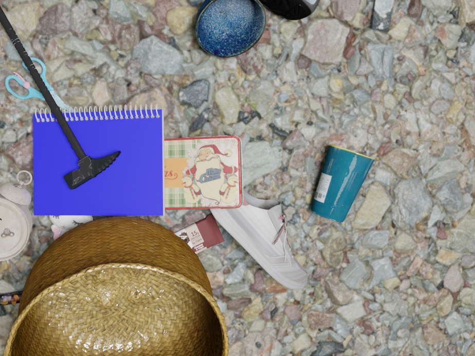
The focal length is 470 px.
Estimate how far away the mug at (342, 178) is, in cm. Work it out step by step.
Edge pixels: (351, 150), (327, 218)
Actual size across the line of sight ≈ 12.5 cm
Apparent size = √((351 - 327)² + (218 - 150)²) = 72 px
Distance from the camera = focal length · actual size / apparent size = 470 · 12.5 / 72 = 81.6 cm
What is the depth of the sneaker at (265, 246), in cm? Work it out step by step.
Edge pixels: (223, 208), (302, 288)
Actual size across the line of sight ≈ 19.0 cm
Apparent size = √((302 - 223)² + (288 - 208)²) = 112 px
Distance from the camera = focal length · actual size / apparent size = 470 · 19.0 / 112 = 79.7 cm
